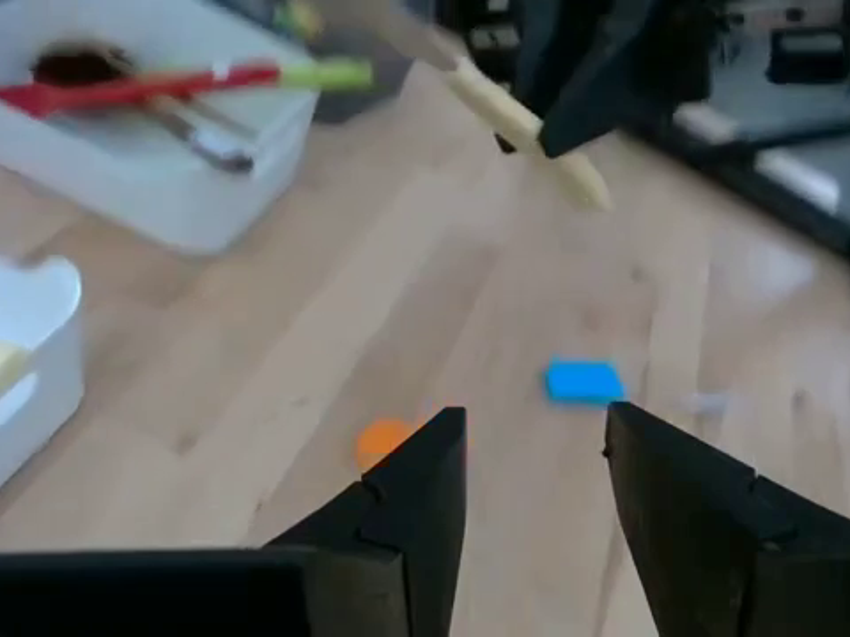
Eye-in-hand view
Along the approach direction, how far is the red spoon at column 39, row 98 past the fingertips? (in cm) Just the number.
27

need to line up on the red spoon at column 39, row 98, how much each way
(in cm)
28 left, 7 up

